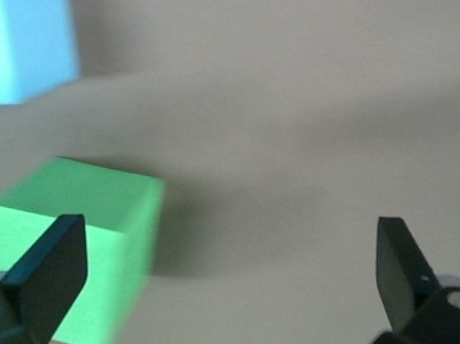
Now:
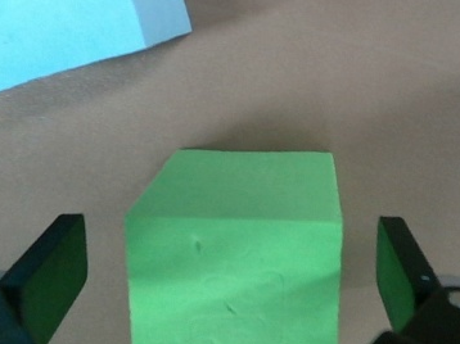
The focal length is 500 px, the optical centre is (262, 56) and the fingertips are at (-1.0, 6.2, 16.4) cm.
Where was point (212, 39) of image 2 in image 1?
[88, 85]
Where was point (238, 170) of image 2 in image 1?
[83, 180]
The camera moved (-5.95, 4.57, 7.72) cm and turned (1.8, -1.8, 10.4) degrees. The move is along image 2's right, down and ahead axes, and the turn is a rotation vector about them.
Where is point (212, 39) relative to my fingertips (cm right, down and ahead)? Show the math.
Match in image 1: (88, 85)
Lens distortion: small
Without the rotation = (88, 85) rotated by (-1.8, 1.8, -10.4) degrees = (114, 130)
Disparity in x = 114 - 212 = -98 px
Pixels from centre = 114 - 262 = -148 px
Depth = (focal length × move right - pixels from centre × move ahead) / disparity = (500 × (-5.95) - (-148) × 7.72) / (-98) = (-2975 - (-1142.56)) / (-98) = -1832.44 / (-98) = 18.7 cm
Right of the camera = (x - centre x) × depth / focal length = (212 - 262) × 18.7 / 500 = -1.9 cm
Down from the camera = (y - centre y) × depth / focal length = (39 - 56) × 18.7 / 500 = -0.6 cm
From the fingertips = (right, down, depth) - fingertips = (-1.9, -0.6, 18.7) - (-1.0, 6.2, 16.4) = (-0.9, -6.8, 2.3) cm
Between the fingers? no
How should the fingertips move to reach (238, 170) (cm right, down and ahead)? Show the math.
Match in image 1: (83, 180)
Lens distortion: small
Without the rotation = (83, 180) rotated by (-1.8, 1.8, -10.4) degrees = (125, 224)
Disparity in x = 125 - 238 = -113 px
Pixels from centre = 125 - 262 = -137 px
Depth = (focal length × move right - pixels from centre × move ahead) / disparity = (500 × (-5.95) - (-137) × 7.72) / (-113) = (-2975 - (-1057.64)) / (-113) = -1917.36 / (-113) = 17.0 cm
Right of the camera = (x - centre x) × depth / focal length = (238 - 262) × 17.0 / 500 = -0.8 cm
Down from the camera = (y - centre y) × depth / focal length = (170 - 56) × 17.0 / 500 = 3.9 cm
From the fingertips = (right, down, depth) - fingertips = (-0.8, 3.9, 17.0) - (-1.0, 6.2, 16.4) = (0.2, -2.3, 0.6) cm
Between the fingers? no
